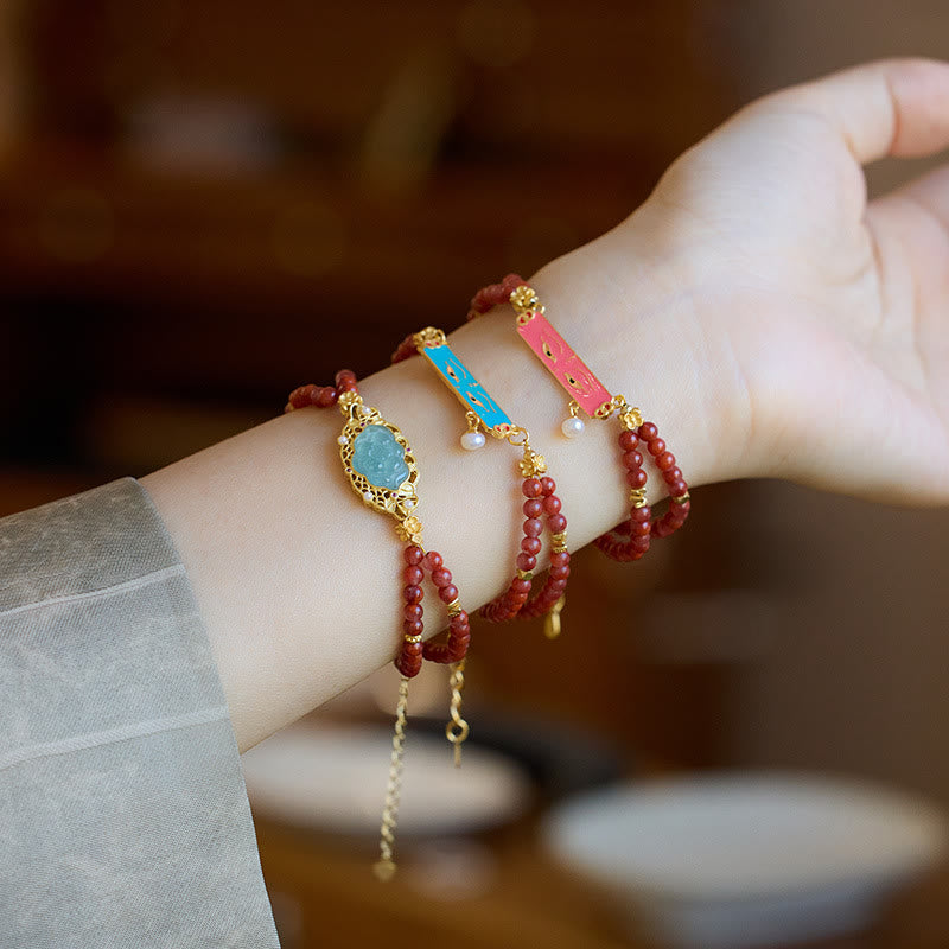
### camera to the gold chain at 392,793 distance pls
(A) 79 cm
(B) 171 cm
(C) 36 cm
(D) 17 cm
C

### In the actual world, the point at 87,777 is how far from the gold chain at 392,793?
(A) 8 cm
(B) 4 cm
A

### Depth estimate for the red beaded bracelet at 399,497, please.
(A) 17 cm
(B) 67 cm
(C) 33 cm
(D) 135 cm
C

### Work out how far the jade carved stone is from the camera's viewpoint.
(A) 54 cm
(B) 33 cm
B

### Which is the more faraway one, the point at 630,462 or the point at 160,797?
(A) the point at 630,462
(B) the point at 160,797
A

### Range to the point at 704,369?
(A) 72 cm
(B) 36 cm
(C) 18 cm
(D) 143 cm
B

### What's the distance to the point at 87,777 from the camera position?
(A) 94 cm
(B) 29 cm
(C) 16 cm
(D) 53 cm
B

